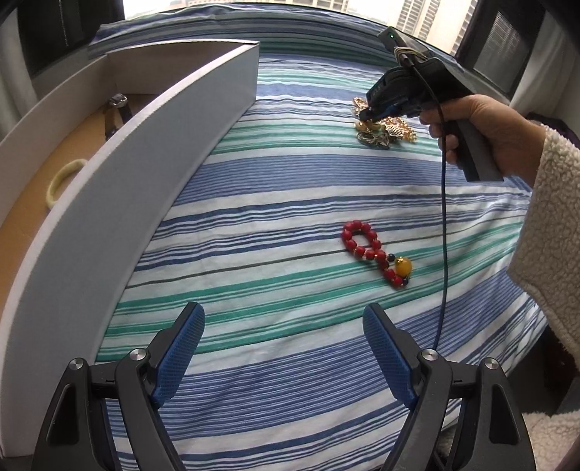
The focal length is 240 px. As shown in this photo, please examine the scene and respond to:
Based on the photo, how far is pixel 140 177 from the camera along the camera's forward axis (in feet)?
0.489

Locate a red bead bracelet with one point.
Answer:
[372, 250]

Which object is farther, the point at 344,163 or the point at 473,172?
the point at 344,163

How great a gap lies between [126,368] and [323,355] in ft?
0.468

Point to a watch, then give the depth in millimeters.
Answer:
(114,111), 204 millimeters

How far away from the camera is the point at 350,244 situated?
213 mm

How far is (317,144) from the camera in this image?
0.951 ft

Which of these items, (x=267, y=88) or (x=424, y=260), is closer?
(x=424, y=260)

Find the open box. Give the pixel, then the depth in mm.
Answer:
(176,149), 184 mm

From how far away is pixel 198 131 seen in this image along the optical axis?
0.684 feet

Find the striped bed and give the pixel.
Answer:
(284, 372)

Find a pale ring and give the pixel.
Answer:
(63,180)

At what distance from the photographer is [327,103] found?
1.154ft

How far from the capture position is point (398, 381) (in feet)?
0.229

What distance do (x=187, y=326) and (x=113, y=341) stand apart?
0.119 meters

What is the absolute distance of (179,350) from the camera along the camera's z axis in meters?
0.080

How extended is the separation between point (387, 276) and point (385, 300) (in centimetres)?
2.3

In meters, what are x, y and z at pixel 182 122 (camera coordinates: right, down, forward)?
(-0.093, -0.099, 0.175)

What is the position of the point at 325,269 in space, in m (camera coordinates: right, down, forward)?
(0.030, 0.030, 0.202)

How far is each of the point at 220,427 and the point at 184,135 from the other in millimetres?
244

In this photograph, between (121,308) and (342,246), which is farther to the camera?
(342,246)

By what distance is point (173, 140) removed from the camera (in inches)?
6.90
